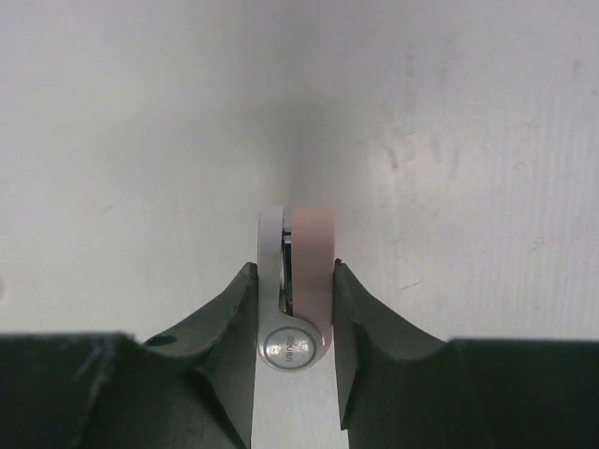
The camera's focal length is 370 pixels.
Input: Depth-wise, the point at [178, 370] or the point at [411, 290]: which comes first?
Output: the point at [178, 370]
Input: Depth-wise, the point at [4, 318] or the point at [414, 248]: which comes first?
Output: the point at [414, 248]
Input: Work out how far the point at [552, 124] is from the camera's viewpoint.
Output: about 6.5 inches
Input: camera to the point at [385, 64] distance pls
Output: about 6.5 inches
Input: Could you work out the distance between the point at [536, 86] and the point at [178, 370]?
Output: about 7.3 inches
